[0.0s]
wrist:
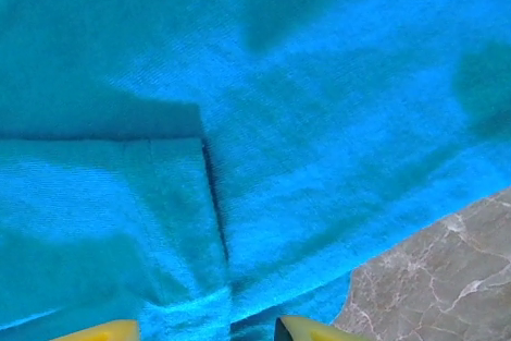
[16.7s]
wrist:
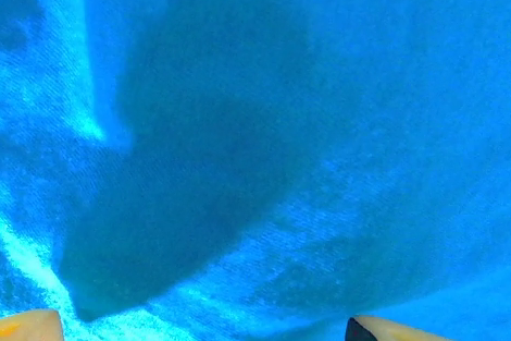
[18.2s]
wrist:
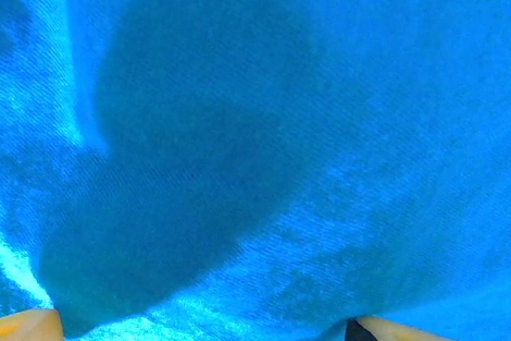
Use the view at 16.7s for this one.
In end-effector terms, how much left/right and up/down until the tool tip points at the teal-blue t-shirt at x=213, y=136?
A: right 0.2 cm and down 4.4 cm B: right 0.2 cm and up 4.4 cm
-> B
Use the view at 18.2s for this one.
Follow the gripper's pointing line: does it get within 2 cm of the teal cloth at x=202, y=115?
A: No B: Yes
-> A
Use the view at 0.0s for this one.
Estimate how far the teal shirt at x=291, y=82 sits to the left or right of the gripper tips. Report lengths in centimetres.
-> right 1.9 cm
